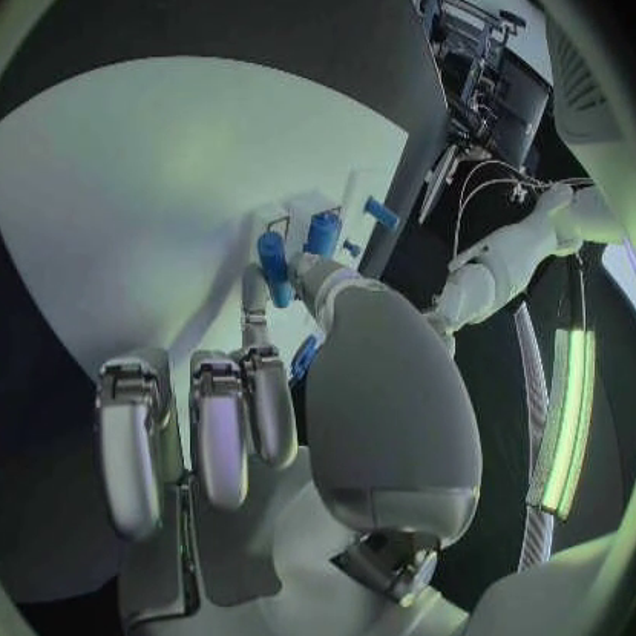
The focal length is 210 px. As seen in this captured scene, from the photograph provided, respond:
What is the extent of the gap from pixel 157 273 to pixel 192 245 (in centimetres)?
2.1

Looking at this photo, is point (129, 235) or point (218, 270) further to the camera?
point (218, 270)

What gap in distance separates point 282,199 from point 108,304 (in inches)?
4.46

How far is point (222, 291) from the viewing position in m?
0.127

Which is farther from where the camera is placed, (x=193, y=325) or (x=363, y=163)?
(x=363, y=163)

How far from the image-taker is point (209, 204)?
8.8 cm

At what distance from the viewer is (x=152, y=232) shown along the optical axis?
0.226ft

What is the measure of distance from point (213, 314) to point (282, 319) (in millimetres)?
101

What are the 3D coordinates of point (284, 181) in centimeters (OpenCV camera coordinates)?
(-2.0, -7.1, 12.2)

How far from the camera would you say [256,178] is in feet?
0.339

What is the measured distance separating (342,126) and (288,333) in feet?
0.643

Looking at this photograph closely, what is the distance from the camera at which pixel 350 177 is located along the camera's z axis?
184 millimetres

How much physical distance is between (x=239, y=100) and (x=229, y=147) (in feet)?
0.063

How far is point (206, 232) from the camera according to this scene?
9.4 cm

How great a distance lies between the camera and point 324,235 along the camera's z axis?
5.51 inches

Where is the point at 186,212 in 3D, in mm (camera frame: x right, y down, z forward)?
(-60, -40, 79)

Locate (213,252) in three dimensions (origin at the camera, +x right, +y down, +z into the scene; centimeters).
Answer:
(-5.8, -3.0, 10.5)

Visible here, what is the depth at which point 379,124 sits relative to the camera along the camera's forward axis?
0.580 ft

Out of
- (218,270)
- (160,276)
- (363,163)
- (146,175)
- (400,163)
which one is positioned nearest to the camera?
(146,175)

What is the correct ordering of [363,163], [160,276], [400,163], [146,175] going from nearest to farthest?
[146,175]
[160,276]
[363,163]
[400,163]

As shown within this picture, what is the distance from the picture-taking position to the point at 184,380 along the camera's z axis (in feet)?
0.434

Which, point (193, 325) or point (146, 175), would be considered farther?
point (193, 325)

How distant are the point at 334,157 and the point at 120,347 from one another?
18.1cm
